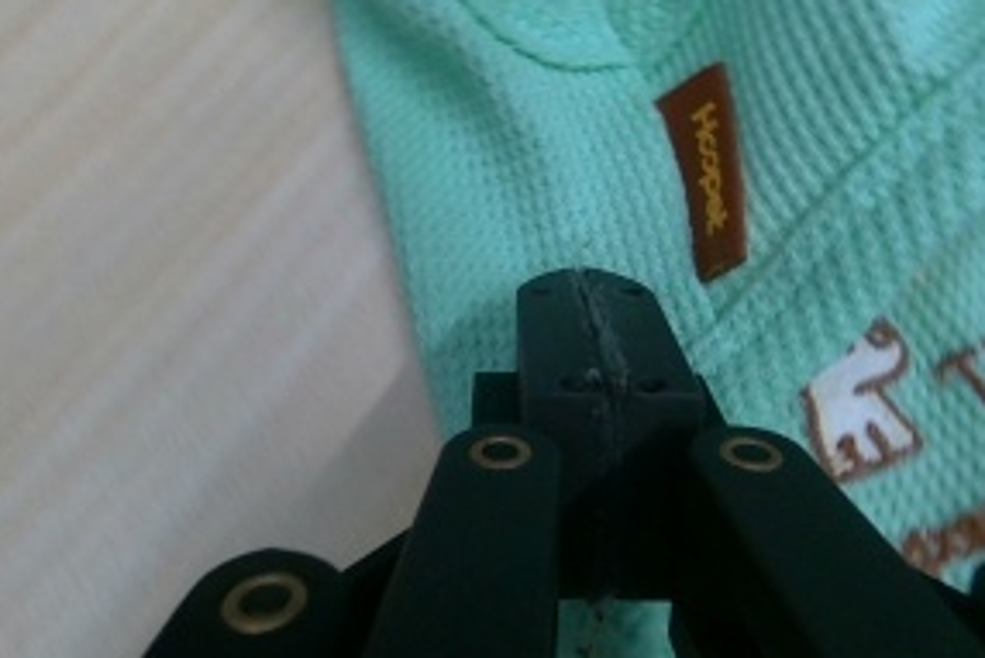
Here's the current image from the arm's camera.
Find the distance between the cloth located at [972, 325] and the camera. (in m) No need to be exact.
approximately 0.12 m

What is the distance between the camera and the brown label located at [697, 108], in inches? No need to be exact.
approximately 4 in

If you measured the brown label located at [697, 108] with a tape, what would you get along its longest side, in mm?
approximately 28 mm

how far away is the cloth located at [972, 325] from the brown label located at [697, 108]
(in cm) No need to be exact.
approximately 6 cm

